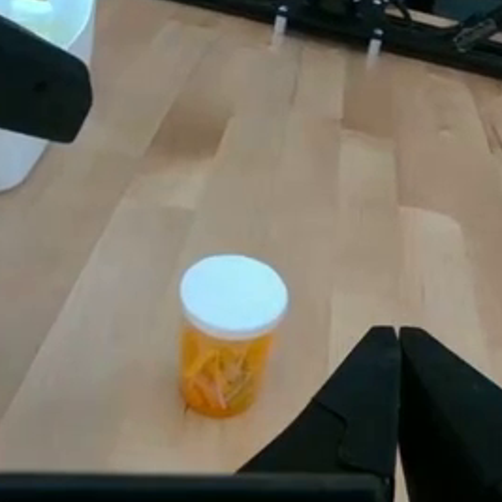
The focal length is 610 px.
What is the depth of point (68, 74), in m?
0.182
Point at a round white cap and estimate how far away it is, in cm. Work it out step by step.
Location: (234, 290)
Endpoints: (181, 297), (286, 297)
Size in pixels = 286 - 181 = 105 px
Actual size ~ 4.4 cm
Distance from the camera = focal length * actual size / size in pixels = 610 * 4.4 / 105 = 25.6 cm
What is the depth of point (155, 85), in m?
0.515
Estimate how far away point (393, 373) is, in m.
0.085
